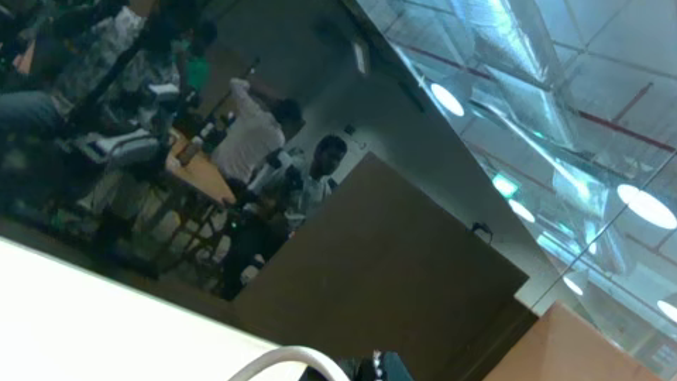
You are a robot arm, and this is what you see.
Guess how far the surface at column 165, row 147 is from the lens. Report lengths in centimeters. About 53.6 cm.
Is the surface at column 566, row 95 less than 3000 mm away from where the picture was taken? Yes.
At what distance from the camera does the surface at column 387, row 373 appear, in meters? About 0.079 m.
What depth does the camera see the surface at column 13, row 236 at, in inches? About 19.3 in.
